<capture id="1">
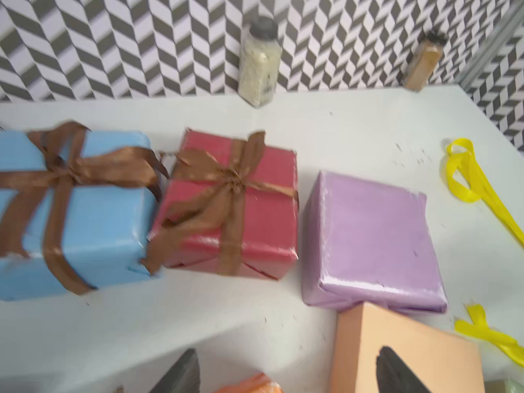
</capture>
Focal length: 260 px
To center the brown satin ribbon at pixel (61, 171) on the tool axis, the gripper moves 191 mm left and 5 mm up.
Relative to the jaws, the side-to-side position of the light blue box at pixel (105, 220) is 144 mm left.
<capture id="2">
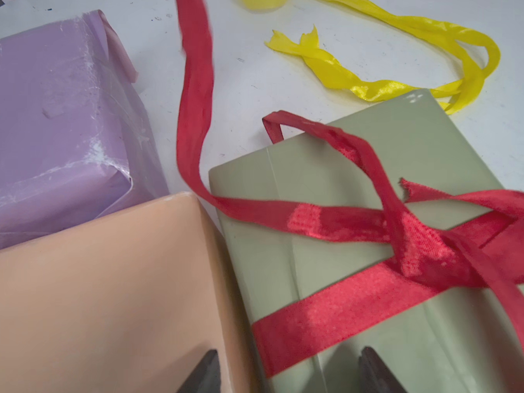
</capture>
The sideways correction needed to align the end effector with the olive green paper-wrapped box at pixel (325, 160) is 28 mm right.
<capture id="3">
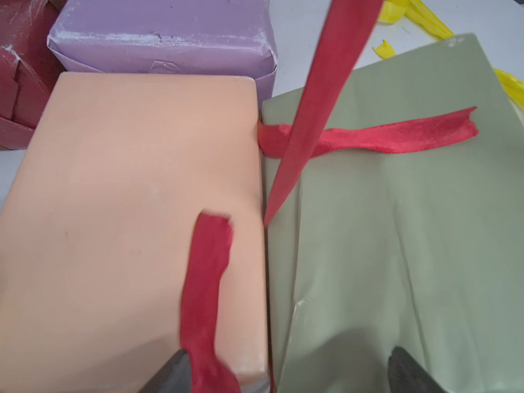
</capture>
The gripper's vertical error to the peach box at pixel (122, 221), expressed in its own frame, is 22 mm up.
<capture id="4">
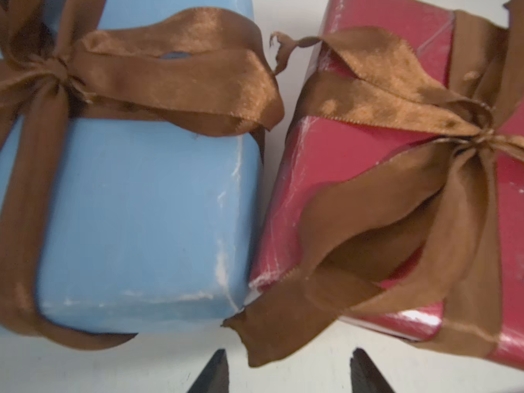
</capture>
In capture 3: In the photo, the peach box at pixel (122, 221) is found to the left of the gripper.
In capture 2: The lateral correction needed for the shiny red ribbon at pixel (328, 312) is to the right.
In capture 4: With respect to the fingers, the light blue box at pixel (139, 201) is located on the left.
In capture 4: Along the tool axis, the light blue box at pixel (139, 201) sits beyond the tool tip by 21 mm.
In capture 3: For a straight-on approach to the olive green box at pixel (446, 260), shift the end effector 76 mm right and 17 mm up.
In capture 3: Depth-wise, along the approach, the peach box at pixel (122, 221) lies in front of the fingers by 49 mm.
